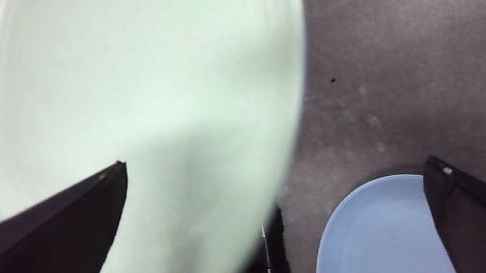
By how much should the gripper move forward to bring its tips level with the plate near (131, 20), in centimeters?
7.0 cm.
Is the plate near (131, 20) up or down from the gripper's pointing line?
Up.
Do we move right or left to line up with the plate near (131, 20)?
Left.
